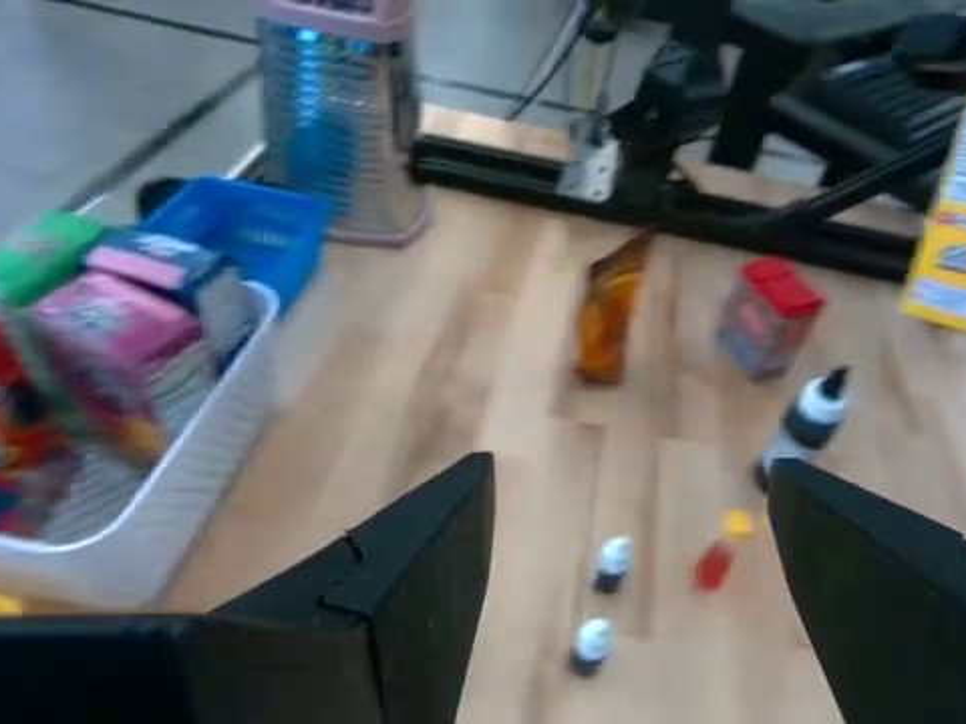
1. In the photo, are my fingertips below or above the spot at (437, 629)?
above
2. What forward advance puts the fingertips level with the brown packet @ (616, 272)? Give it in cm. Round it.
~37cm
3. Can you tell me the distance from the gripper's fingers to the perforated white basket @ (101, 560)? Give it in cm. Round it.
~29cm
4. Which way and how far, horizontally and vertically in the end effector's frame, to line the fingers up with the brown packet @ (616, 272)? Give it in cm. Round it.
2cm to the right; 4cm down
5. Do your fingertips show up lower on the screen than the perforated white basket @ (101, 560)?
no
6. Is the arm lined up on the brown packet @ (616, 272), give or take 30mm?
no
